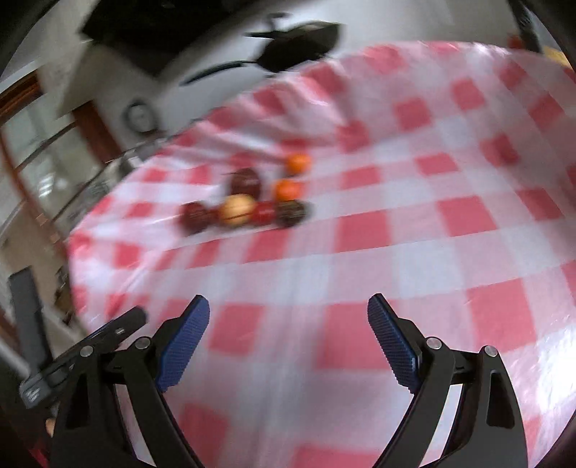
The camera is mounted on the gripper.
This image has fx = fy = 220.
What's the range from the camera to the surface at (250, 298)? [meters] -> Depth: 0.21 m.
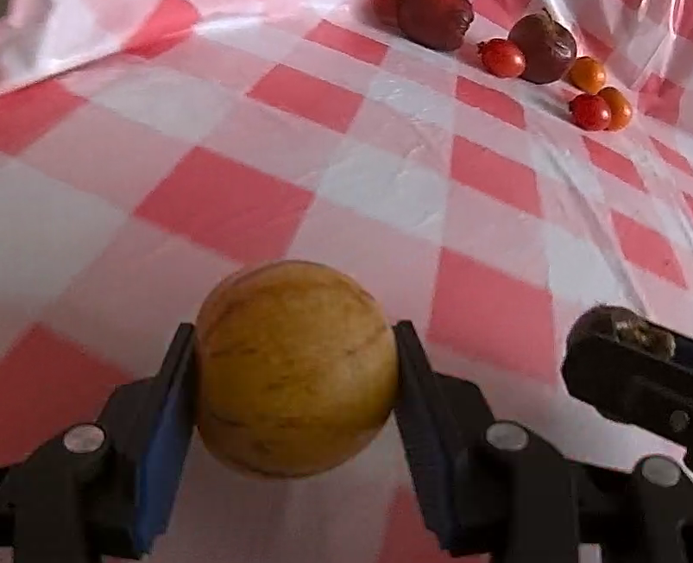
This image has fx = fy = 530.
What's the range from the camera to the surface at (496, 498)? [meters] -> Depth: 0.07 m.
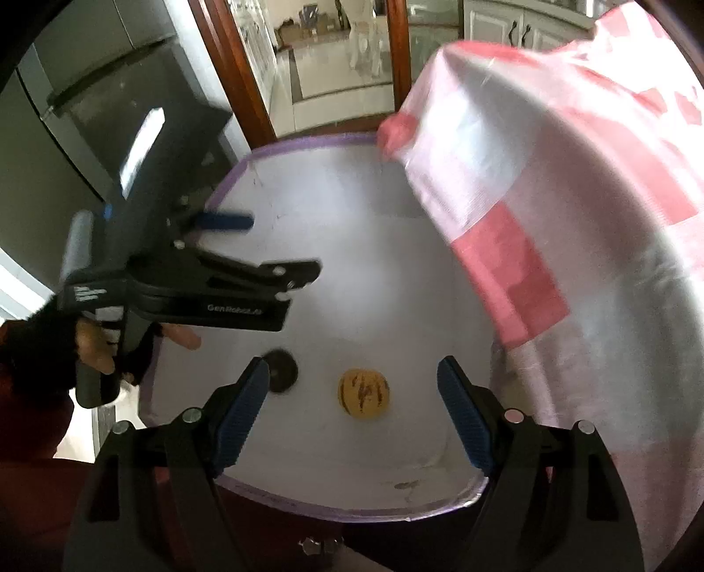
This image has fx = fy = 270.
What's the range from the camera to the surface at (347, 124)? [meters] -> Depth: 1.31 m.
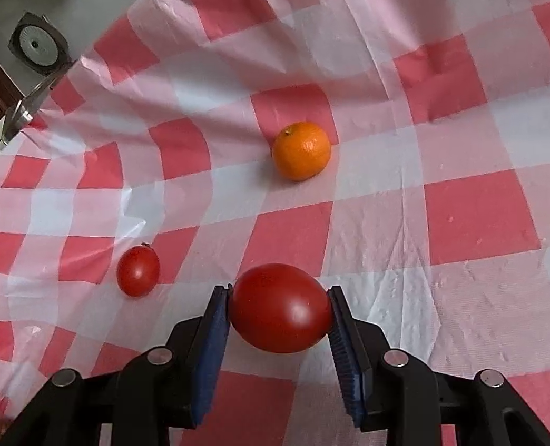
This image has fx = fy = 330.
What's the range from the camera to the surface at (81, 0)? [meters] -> Depth: 0.70 m.
